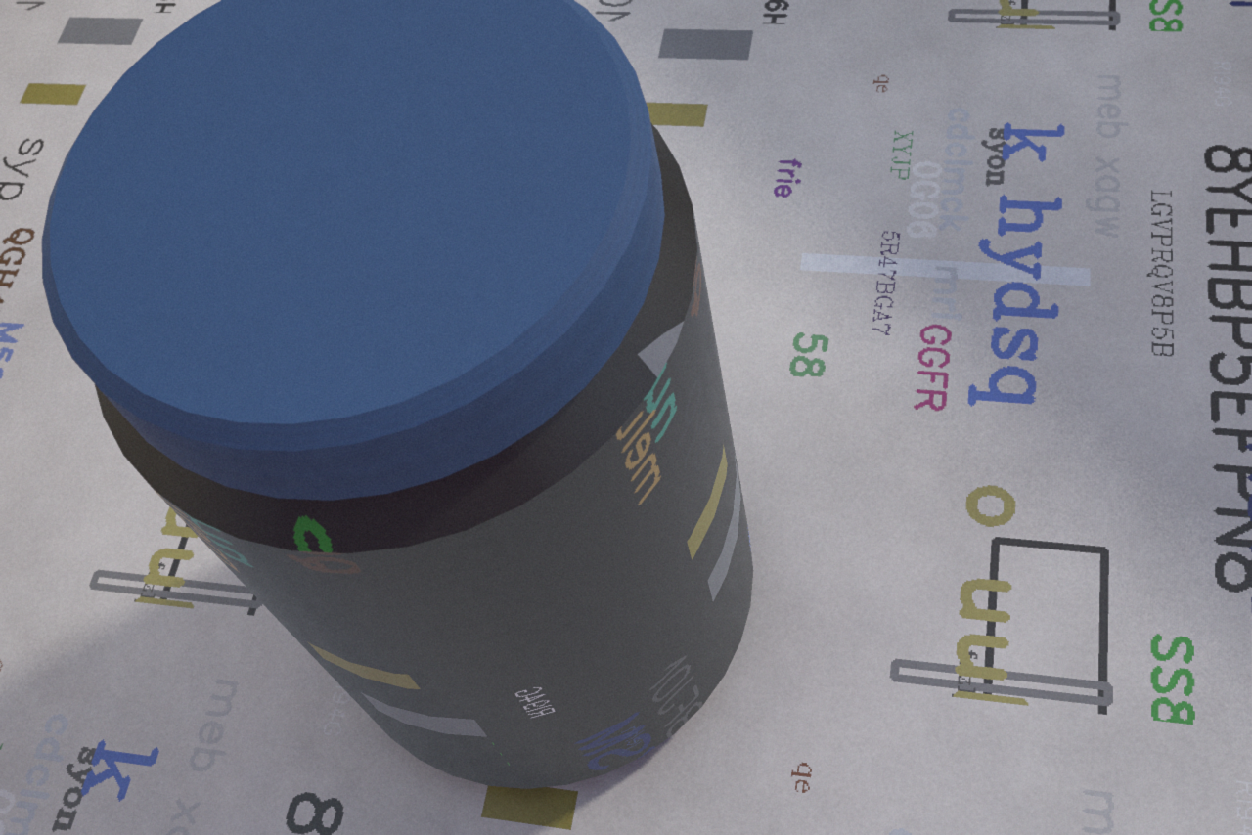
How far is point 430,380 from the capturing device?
14.2 cm

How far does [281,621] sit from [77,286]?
0.200 feet

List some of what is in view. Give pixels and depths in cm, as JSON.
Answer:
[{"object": "jar", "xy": [422, 363], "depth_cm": 14.3}]

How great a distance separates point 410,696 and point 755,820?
0.224 ft

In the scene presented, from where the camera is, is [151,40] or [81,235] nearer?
[81,235]

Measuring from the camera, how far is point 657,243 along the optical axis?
16.0cm

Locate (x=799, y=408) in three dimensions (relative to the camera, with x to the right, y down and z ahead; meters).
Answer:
(0.033, -0.002, 0.273)

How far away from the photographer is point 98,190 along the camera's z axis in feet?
0.530

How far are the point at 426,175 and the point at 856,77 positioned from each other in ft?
0.587

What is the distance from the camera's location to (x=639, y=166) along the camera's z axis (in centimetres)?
15.3

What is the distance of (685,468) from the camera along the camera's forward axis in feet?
0.599

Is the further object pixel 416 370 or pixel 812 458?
pixel 812 458

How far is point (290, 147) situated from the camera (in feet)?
0.526

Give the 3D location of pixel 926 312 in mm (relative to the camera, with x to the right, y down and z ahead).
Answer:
(59, -21, 279)

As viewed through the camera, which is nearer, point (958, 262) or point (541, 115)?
point (541, 115)

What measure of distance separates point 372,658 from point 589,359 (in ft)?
0.198

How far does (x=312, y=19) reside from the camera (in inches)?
6.70

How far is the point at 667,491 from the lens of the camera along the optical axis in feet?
0.591
